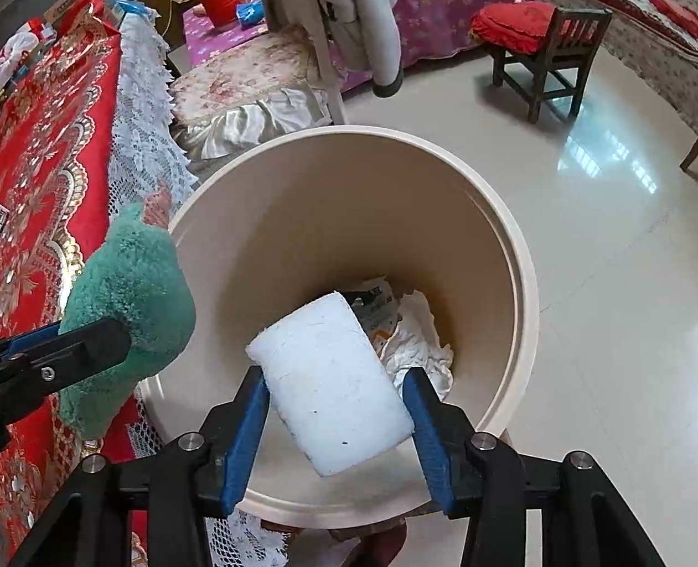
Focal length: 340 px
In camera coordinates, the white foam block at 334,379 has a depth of 4.1 inches.
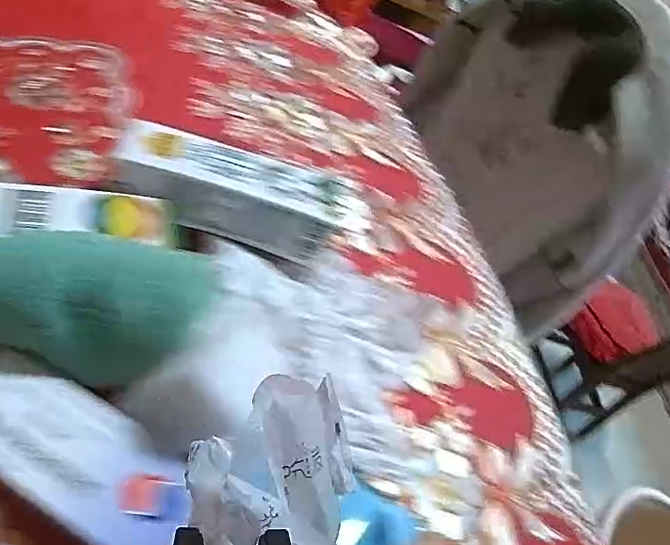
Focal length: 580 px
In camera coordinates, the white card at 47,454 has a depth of 6.9 inches.
